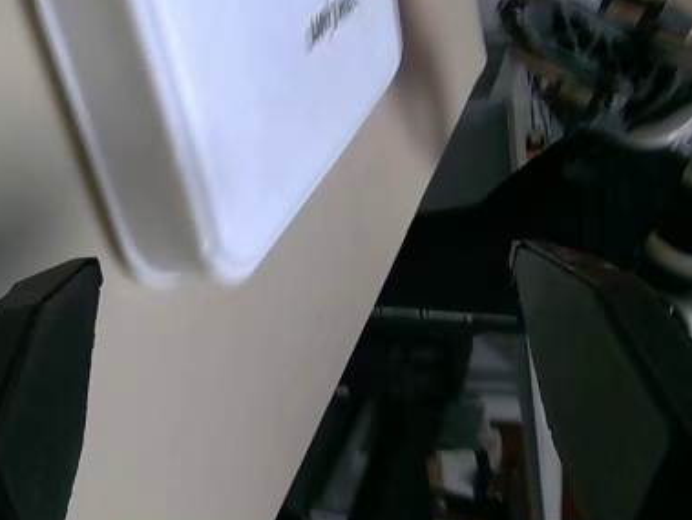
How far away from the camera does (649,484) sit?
0.08m

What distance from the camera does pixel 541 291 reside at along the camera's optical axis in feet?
0.38

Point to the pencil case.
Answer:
[234, 46]

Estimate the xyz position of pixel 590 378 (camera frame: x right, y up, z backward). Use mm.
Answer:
(31, -15, -97)

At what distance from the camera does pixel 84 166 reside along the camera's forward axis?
5.64 inches

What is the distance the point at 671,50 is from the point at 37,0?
284 millimetres

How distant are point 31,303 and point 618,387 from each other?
2.97 inches

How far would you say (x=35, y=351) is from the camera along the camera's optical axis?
0.293ft

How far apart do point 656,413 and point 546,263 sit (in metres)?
0.04

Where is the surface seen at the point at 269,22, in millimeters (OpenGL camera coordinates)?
(-19, 57, -171)

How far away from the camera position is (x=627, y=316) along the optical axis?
0.09 meters

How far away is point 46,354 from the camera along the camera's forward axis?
93 millimetres

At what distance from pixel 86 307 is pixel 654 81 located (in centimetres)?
29.5

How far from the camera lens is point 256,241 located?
0.17m

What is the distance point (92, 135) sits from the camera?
0.453ft
